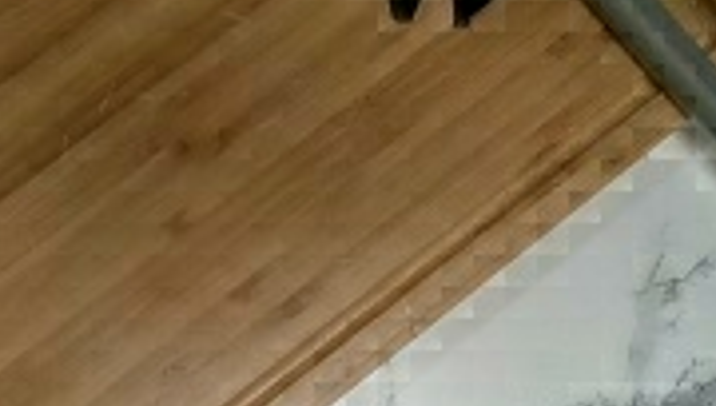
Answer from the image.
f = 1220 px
What depth would a depth sensor at the camera report for the point at 666,356?
0.481 meters.
How far back from the lens is the point at 332,57?
0.471 meters.
Measure the cutting board at 57,204 to the point at 495,292, straight line.
0.170 meters.
what is distance between the point at 53,133 and the point at 332,105
0.107 meters.
Checking: how far is the cutting board at 57,204 from my camera right now?
0.453 meters.
